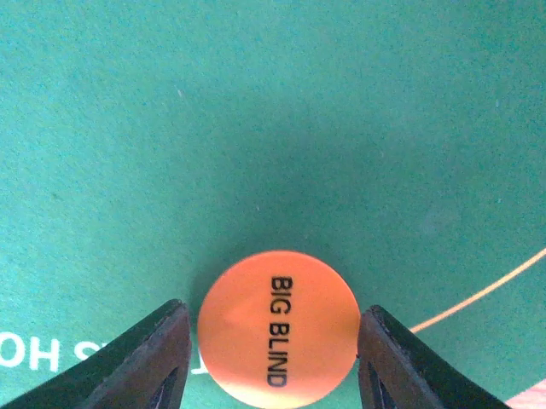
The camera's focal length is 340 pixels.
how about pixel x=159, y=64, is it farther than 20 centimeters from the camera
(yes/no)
no
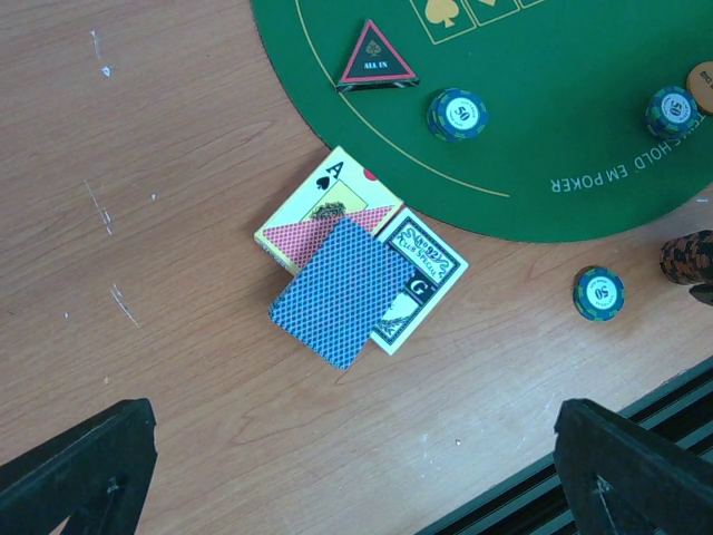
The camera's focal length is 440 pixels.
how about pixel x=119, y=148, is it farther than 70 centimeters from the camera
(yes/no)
no
